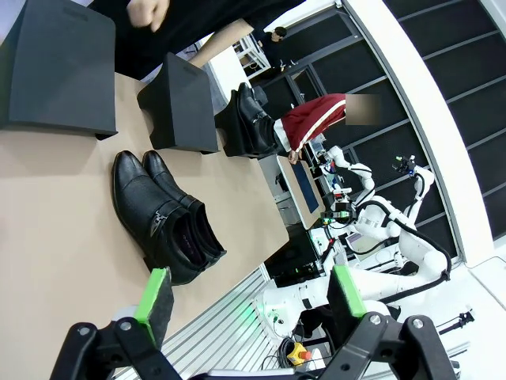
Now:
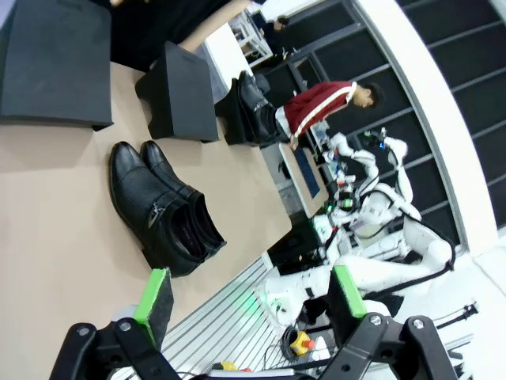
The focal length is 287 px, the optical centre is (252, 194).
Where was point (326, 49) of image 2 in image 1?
[323, 61]
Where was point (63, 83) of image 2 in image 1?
[69, 91]
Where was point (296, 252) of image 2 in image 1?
[293, 264]
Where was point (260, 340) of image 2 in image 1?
[257, 351]
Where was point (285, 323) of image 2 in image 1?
[282, 334]
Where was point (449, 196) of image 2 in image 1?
[446, 208]
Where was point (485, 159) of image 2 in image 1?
[481, 170]
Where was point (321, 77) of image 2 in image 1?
[318, 89]
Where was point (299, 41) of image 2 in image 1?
[296, 53]
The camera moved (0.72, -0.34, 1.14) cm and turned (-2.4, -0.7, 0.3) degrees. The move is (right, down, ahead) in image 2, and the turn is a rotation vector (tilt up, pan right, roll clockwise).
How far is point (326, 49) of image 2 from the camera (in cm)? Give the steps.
Match in image 1: (323, 61)
Lens distortion: too large to triangulate
Depth by eye ~ 424.6 cm
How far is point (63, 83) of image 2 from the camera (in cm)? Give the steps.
Match in image 1: (69, 91)
Lens distortion: too large to triangulate
Depth by eye ~ 34.2 cm
